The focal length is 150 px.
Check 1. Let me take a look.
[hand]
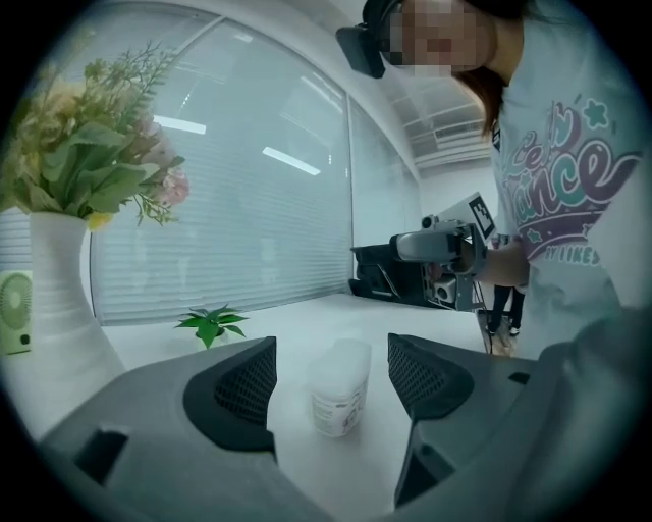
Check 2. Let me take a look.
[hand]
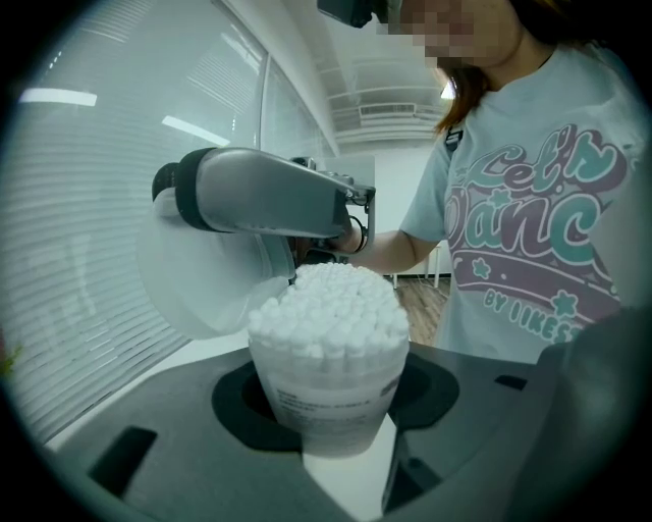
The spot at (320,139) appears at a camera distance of 160.9 cm.
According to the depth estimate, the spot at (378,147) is 240.4 cm from the camera.
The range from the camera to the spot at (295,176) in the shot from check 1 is 60.9 cm.
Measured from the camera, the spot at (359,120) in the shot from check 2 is 205.1 cm away.
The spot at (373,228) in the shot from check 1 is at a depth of 109.5 cm.
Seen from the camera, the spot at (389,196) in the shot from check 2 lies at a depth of 251.8 cm.
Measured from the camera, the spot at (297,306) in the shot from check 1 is 52.9 cm away.
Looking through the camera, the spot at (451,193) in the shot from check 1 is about 212.8 cm away.
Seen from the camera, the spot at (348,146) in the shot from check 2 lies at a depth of 249.4 cm.
